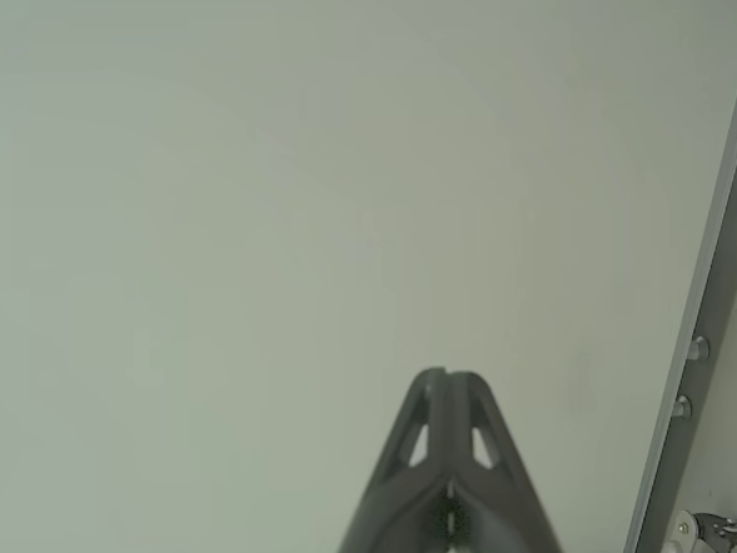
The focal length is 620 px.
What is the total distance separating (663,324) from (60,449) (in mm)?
775

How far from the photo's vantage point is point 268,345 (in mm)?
750

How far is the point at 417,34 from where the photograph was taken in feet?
2.041

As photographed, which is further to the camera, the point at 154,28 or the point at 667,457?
the point at 667,457

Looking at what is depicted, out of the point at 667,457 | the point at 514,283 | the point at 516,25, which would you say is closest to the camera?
the point at 516,25

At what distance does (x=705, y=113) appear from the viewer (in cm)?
63.4

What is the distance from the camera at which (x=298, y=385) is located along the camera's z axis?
0.771 m

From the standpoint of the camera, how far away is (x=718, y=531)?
69.7cm

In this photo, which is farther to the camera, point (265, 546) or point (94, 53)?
point (265, 546)

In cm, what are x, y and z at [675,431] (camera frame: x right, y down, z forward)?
(44.2, 22.2, 83.2)

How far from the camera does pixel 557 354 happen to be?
0.755 m

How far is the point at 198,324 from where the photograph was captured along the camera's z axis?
73.6 centimetres

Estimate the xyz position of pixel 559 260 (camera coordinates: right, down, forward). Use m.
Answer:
(0.225, -0.018, 0.707)

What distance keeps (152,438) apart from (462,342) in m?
0.410

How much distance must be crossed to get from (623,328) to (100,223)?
2.016 feet

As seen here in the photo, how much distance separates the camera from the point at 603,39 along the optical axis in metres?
0.613

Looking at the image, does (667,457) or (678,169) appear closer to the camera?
(678,169)

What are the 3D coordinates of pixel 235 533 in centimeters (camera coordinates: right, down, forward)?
(-18.6, 36.2, 85.4)

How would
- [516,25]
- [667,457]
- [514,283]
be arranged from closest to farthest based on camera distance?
[516,25], [514,283], [667,457]

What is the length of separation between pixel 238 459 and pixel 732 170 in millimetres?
692

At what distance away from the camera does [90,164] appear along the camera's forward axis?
0.664 meters

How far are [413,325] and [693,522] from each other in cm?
43.6

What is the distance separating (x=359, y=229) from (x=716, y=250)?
433 millimetres
